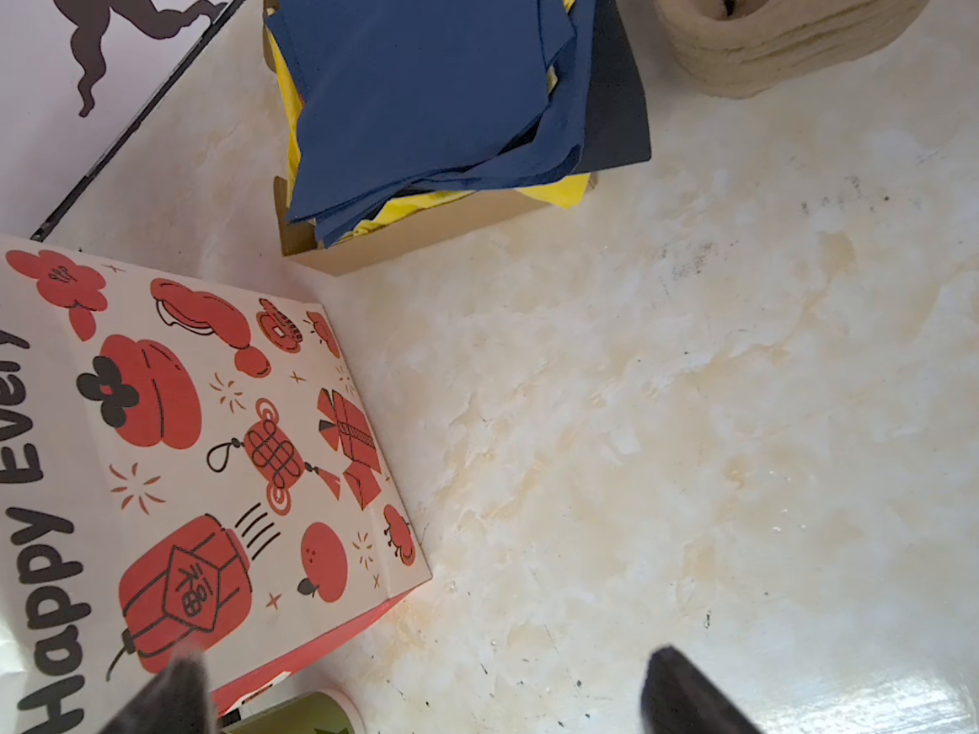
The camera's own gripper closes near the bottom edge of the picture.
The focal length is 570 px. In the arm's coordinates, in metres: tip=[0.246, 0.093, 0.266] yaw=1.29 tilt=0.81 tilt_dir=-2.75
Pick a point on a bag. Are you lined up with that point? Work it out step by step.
Bag: at (127, 421)
Going straight down, the gripper lands at: (672, 516)
Error right in the picture ≈ -0.177 m
Error up in the picture ≈ 0.046 m
Picture right, in the arm's axes = (cos(yaw), sin(yaw)) = (cos(1.29), sin(1.29)) = (0.277, 0.961)
Picture up, in the arm's axes = (-sin(yaw), cos(yaw)) = (-0.961, 0.277)
Move = error right × picture right + error up × picture up = -0.177 × (0.277, 0.961) + 0.046 × (-0.961, 0.277) = (-0.093, -0.157) m
New position = tip + move = (0.246, 0.093) + (-0.093, -0.157) = (0.153, -0.064) m
Length of the move = √((-0.093)² + (-0.157)²) = 0.182 m
Lined up (within 0.02 m)? 0.182 ≥ 0.02, so no
